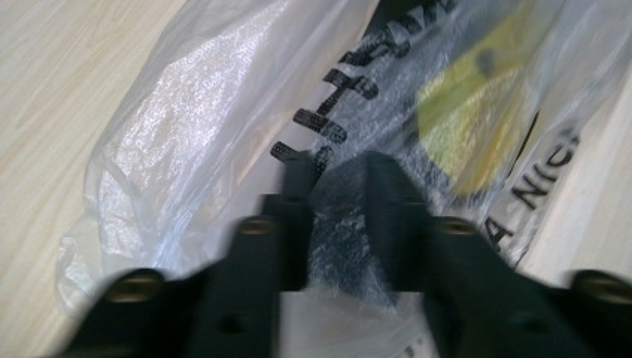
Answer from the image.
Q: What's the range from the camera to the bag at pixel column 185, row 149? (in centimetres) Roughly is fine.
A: Approximately 18 centimetres.
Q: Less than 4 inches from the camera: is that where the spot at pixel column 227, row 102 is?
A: No.
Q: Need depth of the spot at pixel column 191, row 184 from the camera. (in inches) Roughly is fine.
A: 7 inches.
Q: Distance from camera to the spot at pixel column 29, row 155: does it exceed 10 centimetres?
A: Yes.
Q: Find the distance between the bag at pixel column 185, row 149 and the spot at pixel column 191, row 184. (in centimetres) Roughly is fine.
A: My estimate is 2 centimetres.
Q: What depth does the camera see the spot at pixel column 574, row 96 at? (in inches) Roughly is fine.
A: Its depth is about 7 inches.
